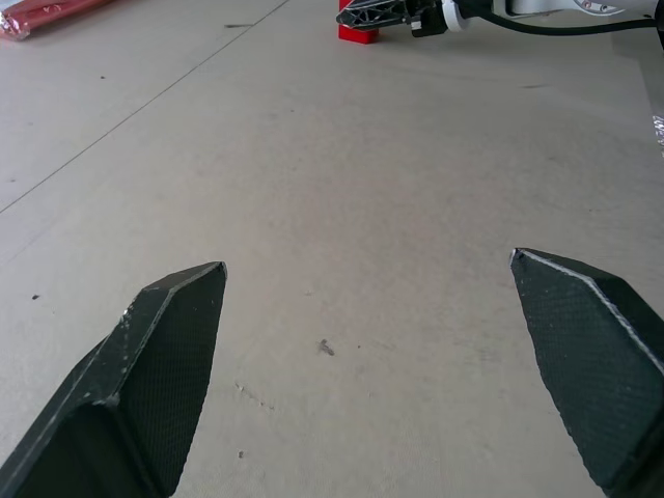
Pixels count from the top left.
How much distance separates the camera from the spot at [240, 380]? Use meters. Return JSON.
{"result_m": 0.171}

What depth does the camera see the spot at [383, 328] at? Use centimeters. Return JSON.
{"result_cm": 18.8}

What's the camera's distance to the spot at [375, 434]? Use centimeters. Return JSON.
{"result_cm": 15.6}

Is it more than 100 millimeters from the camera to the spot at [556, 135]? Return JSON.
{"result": true}

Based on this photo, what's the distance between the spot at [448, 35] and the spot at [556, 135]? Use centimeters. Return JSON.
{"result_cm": 17.9}

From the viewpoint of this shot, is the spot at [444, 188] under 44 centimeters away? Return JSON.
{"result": true}

